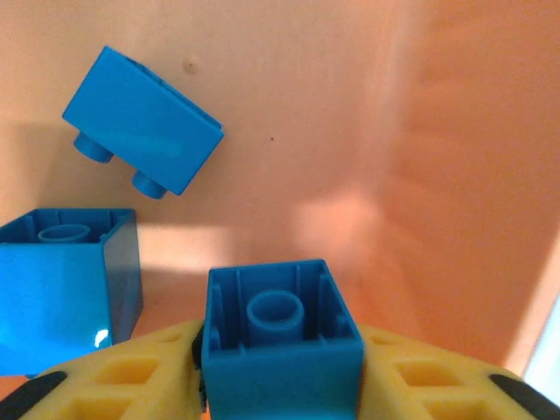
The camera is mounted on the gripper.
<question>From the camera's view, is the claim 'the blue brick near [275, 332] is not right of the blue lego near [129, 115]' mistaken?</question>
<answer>Yes.</answer>
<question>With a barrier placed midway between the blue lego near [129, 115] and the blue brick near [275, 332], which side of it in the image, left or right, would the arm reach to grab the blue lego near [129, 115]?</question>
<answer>Left.</answer>
